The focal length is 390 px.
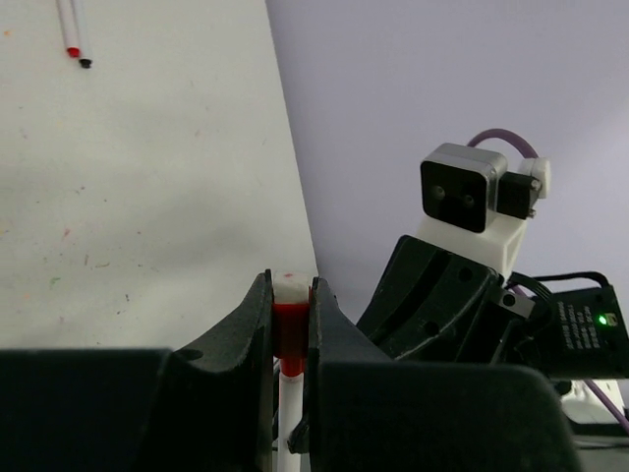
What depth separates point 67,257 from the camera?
0.990ft

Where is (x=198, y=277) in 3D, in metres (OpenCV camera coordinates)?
(-0.133, 0.045, 0.446)

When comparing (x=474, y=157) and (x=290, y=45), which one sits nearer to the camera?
(x=474, y=157)

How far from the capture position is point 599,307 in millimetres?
231

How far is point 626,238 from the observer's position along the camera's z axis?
0.647 meters

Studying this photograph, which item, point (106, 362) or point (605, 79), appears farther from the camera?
point (605, 79)

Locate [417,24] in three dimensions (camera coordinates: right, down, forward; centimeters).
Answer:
(19.0, -39.1, 69.5)

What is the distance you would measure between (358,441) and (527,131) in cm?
76.5

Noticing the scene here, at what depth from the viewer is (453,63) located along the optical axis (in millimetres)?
687

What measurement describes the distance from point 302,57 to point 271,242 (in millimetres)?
407

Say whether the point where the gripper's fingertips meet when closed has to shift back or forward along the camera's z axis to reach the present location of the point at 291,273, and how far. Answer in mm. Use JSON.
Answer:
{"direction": "back", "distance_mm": 22}

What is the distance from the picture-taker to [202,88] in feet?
1.635

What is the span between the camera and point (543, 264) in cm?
70.1

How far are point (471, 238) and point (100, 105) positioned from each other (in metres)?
0.335

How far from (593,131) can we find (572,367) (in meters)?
0.570

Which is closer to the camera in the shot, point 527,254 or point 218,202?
point 218,202

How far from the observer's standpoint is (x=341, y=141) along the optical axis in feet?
2.572

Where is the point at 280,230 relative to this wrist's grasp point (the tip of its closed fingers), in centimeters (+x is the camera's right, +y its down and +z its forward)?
(-5.0, -3.1, 51.0)

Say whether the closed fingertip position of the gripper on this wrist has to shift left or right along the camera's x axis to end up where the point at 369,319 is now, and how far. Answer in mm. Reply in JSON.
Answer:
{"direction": "right", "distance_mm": 34}

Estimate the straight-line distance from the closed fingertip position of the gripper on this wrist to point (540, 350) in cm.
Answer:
18.0

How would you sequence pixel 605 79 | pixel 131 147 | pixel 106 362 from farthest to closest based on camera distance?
pixel 605 79, pixel 131 147, pixel 106 362

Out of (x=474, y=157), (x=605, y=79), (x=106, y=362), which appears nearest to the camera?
(x=106, y=362)

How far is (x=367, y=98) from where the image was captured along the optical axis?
750 millimetres

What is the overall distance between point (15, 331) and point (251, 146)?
0.412 metres

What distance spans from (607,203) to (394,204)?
0.360 metres

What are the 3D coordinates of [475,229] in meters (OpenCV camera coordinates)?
(0.092, -0.005, 0.217)

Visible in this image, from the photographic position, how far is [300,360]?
0.135m
